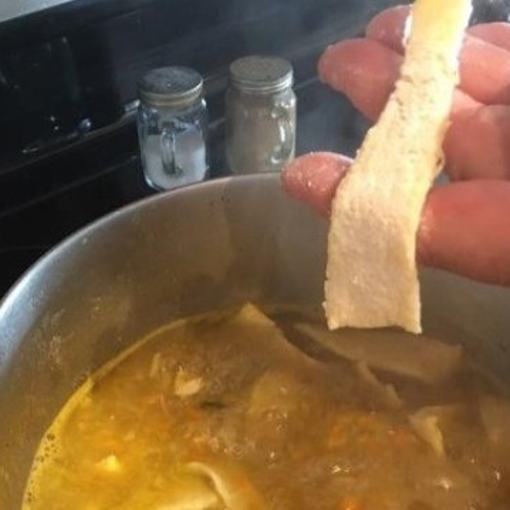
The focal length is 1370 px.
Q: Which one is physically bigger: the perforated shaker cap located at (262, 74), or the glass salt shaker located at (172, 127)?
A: glass salt shaker
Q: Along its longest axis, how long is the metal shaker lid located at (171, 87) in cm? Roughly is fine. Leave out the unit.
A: 4
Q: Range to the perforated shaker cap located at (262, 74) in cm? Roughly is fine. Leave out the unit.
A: 94
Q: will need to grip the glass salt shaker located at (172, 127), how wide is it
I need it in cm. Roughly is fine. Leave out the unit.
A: 5
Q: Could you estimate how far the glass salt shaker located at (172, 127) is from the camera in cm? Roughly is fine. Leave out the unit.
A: 95
